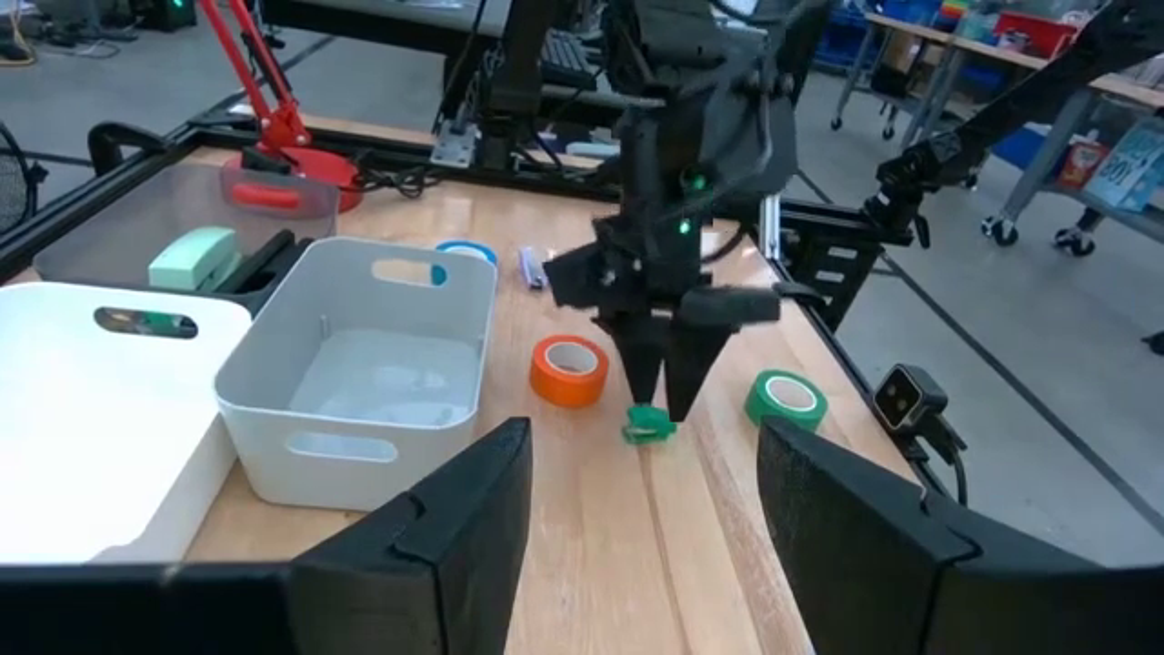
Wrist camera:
Question: Where in the image do you see the orange-red tape, and how far from the camera (in inches)?
Answer: (568,370), 18.8 inches

